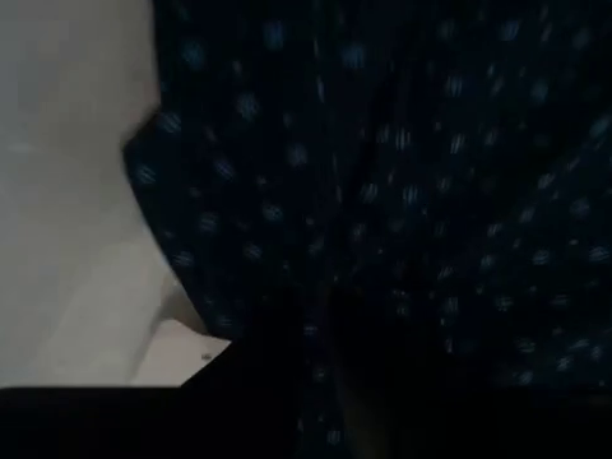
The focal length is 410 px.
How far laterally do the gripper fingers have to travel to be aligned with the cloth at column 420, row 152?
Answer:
Right by 34 mm
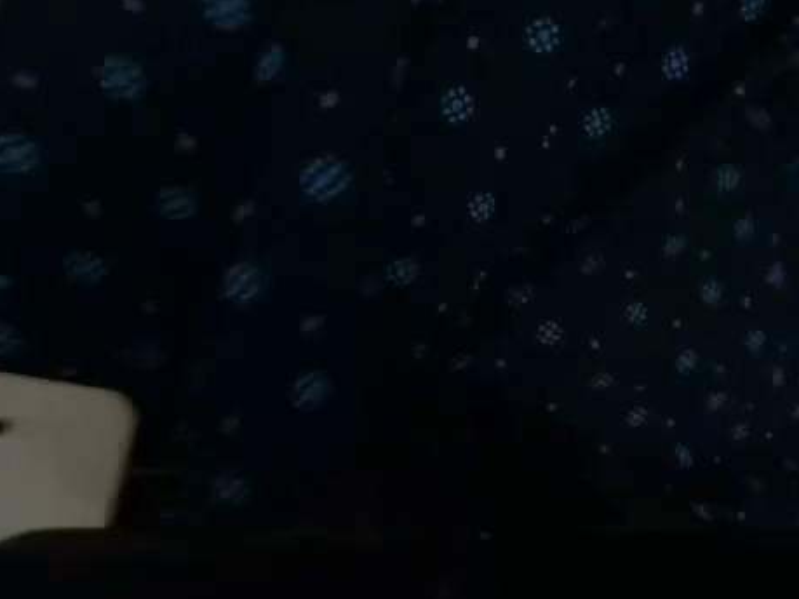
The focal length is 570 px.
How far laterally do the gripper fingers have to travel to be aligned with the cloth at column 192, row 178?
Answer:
Left by 49 mm
